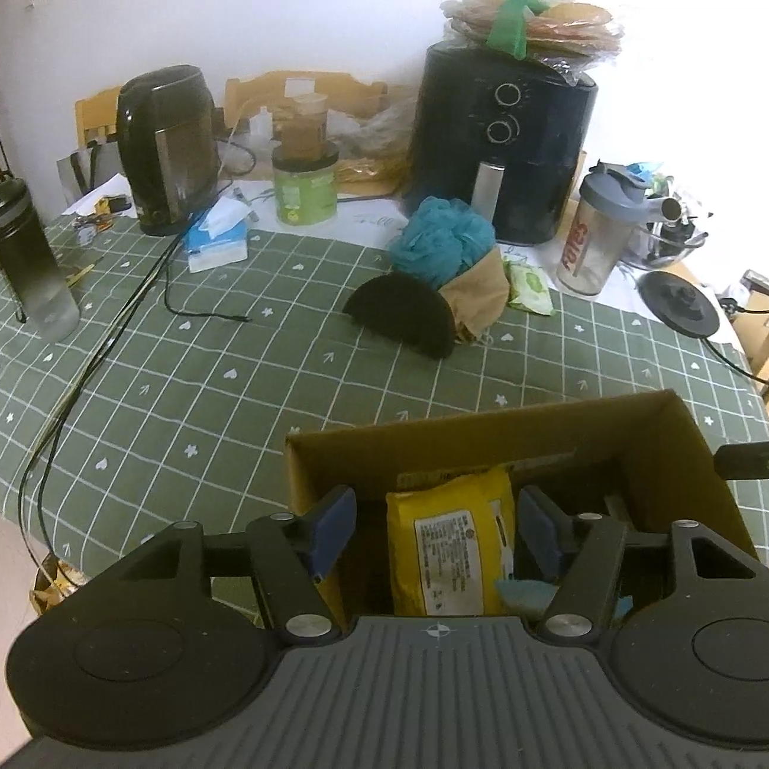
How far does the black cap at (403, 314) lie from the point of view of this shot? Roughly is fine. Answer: About 45 cm
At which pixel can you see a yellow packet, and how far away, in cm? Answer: (451, 545), 24 cm
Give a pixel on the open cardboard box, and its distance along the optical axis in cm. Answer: (649, 438), 30 cm
